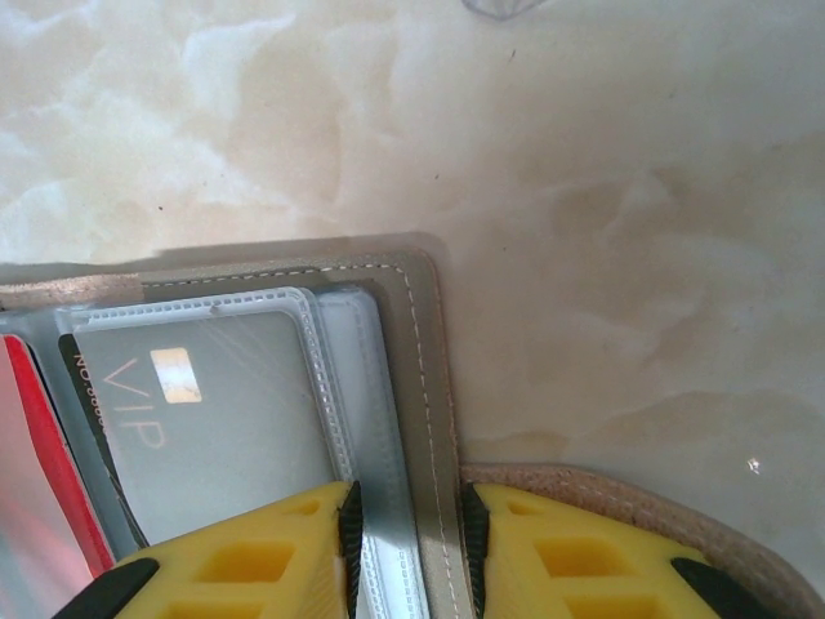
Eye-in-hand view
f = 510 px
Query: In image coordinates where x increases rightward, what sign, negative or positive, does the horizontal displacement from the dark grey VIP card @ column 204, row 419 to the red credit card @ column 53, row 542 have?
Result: Negative
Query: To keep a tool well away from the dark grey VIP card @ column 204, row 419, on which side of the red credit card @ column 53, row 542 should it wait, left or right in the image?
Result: Left
